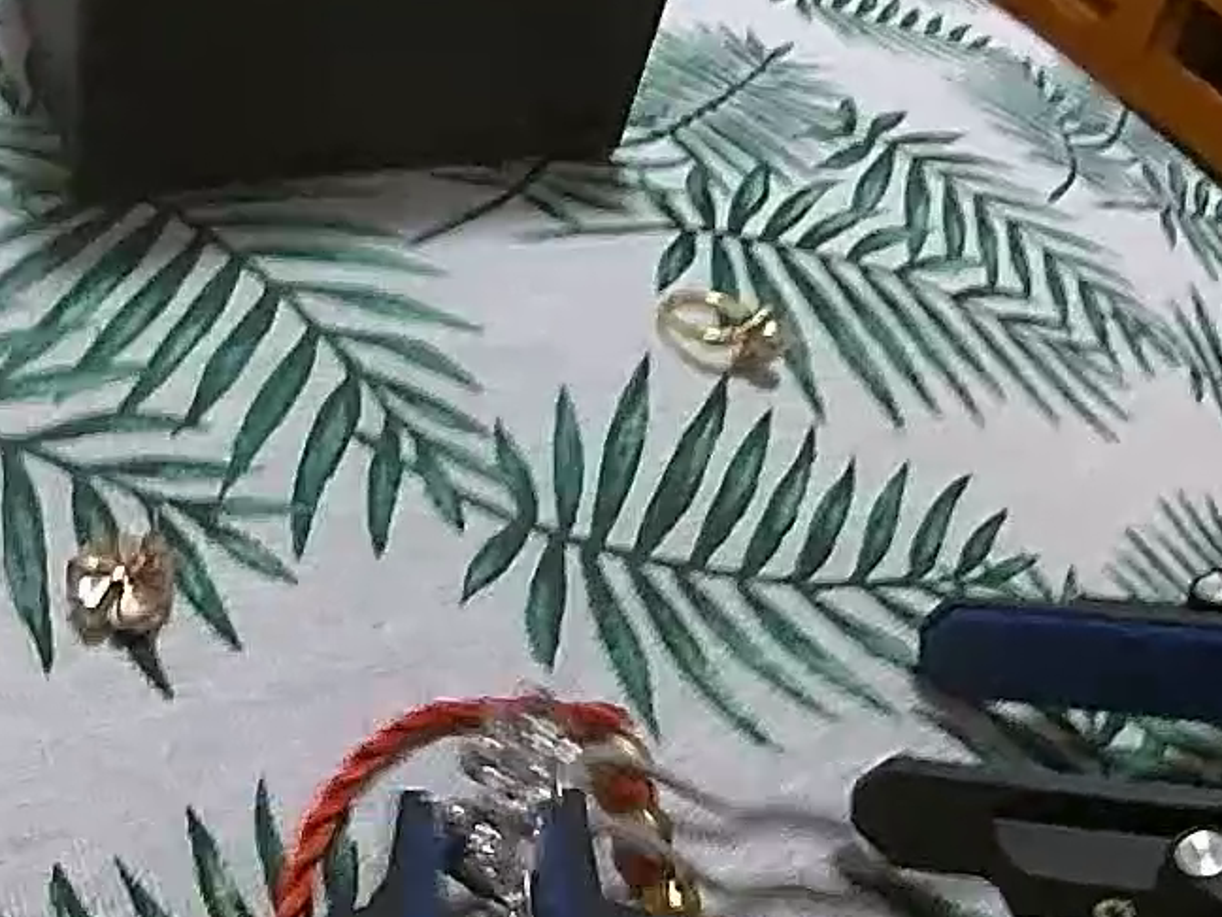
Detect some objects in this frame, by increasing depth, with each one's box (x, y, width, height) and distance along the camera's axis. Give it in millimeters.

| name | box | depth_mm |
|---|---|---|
| gold flower jewelry | [66, 534, 109, 111] | 158 |
| gold flower jewelry | [656, 287, 132, 94] | 227 |

